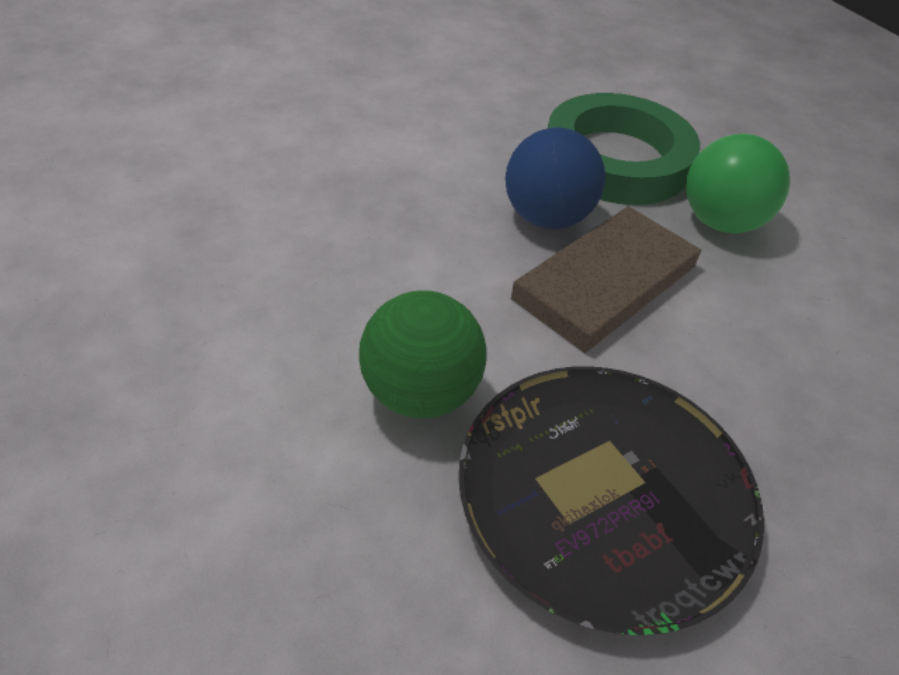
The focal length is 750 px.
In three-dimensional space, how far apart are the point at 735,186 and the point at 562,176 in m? 0.11 meters
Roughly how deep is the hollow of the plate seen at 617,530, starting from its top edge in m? 0.01 meters
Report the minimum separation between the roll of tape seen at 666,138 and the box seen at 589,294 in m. 0.02 meters
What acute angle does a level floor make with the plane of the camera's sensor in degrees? 43°
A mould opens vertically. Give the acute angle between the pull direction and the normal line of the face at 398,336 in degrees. 34°
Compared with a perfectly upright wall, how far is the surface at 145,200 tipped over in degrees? 90°
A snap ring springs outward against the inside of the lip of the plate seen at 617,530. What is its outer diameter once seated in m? 0.14 meters
